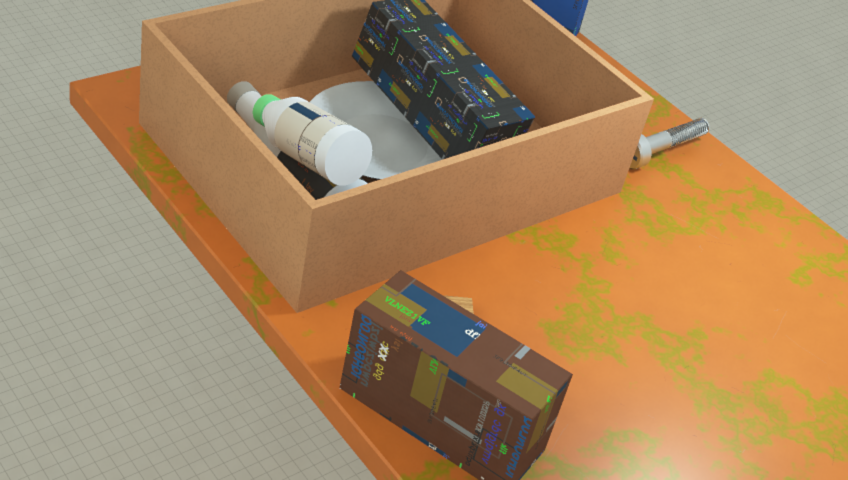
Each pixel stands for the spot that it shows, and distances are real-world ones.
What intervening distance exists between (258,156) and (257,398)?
3.364 feet

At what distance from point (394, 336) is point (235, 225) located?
0.816ft

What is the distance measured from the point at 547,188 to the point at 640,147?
0.156 metres

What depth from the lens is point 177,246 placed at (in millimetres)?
2260

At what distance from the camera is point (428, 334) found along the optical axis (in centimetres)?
96.4

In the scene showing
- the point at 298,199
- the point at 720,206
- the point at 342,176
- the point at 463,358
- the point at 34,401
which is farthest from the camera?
the point at 34,401

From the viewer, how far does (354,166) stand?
3.611ft

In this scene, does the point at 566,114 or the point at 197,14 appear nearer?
the point at 197,14

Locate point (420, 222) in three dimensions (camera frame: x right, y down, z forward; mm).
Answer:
(-3, -16, 1117)

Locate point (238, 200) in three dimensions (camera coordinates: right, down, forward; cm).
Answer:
(-16.7, -3.5, 111.9)

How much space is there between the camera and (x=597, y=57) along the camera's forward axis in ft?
4.160

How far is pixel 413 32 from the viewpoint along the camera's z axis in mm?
1261

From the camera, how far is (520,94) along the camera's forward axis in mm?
1377

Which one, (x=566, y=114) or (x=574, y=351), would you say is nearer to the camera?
(x=574, y=351)

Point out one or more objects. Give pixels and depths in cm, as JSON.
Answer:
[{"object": "box", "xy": [452, 379], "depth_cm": 94.6}, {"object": "bottle", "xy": [314, 138], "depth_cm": 108.8}]

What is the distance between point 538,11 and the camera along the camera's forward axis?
51.87 inches

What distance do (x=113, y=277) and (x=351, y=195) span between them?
48.88 inches

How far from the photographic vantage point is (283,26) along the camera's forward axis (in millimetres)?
1277
